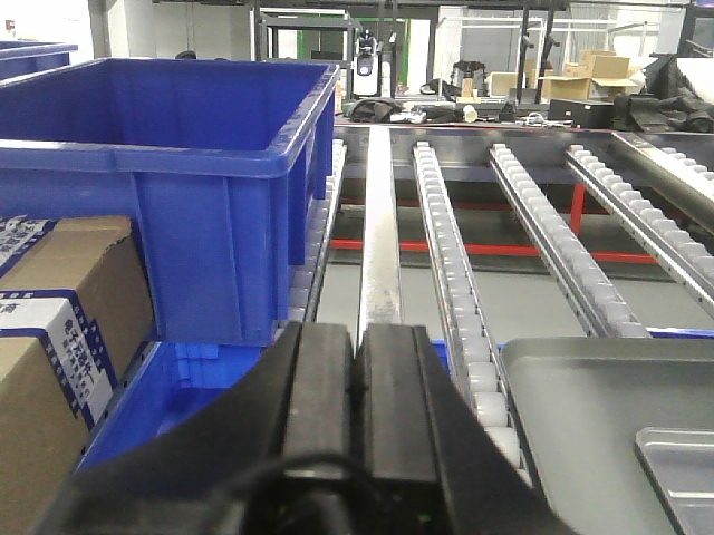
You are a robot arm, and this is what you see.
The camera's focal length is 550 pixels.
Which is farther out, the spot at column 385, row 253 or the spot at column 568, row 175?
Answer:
It's the spot at column 568, row 175.
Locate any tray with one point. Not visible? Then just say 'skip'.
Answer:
column 591, row 414
